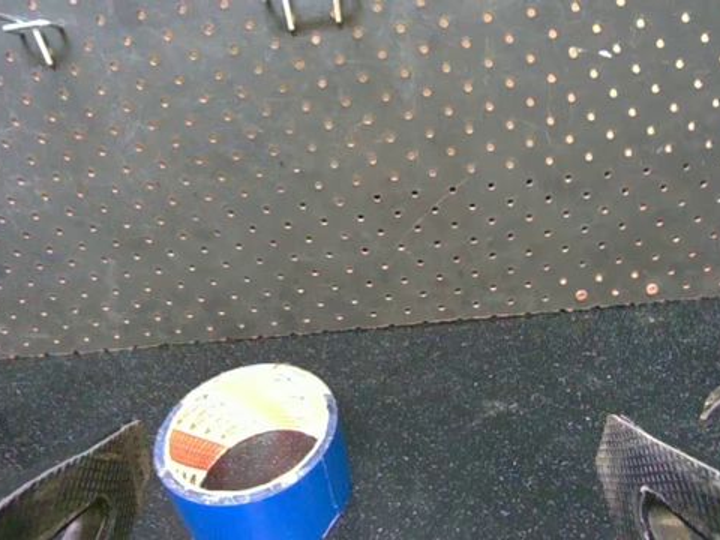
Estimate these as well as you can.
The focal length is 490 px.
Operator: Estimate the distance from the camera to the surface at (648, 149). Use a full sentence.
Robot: The estimated depth of the surface at (648, 149) from the camera is 31.4 centimetres.
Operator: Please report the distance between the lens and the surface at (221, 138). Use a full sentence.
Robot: The picture puts the surface at (221, 138) at a depth of 32.9 centimetres.
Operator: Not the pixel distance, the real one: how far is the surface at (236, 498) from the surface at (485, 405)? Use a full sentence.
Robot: The surface at (485, 405) lies at a distance from the surface at (236, 498) of about 15.7 centimetres.
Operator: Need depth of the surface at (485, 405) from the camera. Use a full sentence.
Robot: From where the picture was taken, the surface at (485, 405) is about 29.8 centimetres away.
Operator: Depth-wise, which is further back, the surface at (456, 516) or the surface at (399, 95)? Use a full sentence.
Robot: Of the surface at (456, 516) and the surface at (399, 95), the camera is farther from the surface at (399, 95).
